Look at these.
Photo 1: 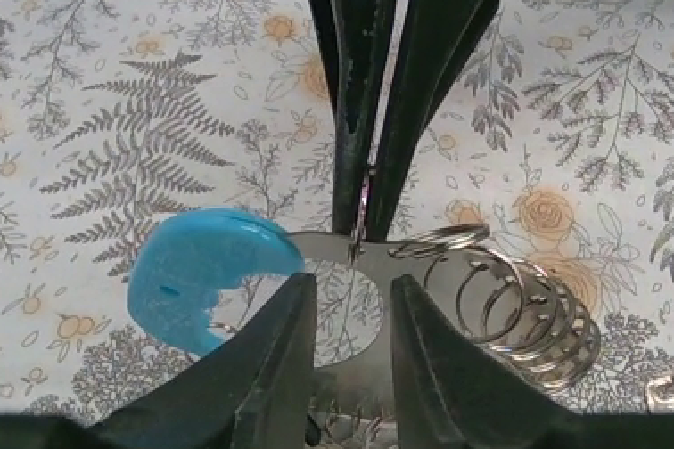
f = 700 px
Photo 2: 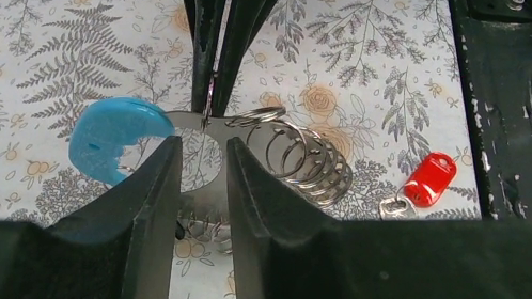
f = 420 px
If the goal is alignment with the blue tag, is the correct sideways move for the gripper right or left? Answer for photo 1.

left

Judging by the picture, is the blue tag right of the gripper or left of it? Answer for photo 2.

left

